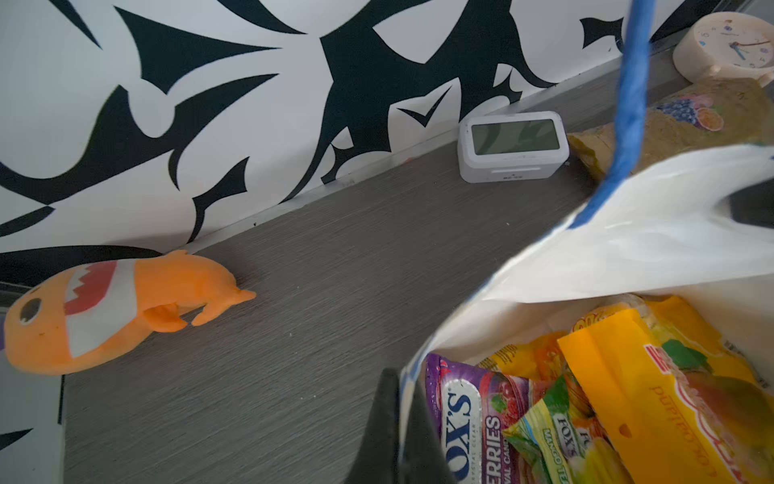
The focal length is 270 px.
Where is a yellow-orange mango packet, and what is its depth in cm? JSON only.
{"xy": [657, 417], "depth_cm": 17.1}
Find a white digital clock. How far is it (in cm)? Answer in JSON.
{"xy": [509, 147], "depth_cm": 35.7}
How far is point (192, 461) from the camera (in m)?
0.294
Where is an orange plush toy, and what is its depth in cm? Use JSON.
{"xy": [84, 318], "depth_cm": 27.0}
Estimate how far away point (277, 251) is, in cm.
37.7
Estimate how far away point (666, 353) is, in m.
0.179
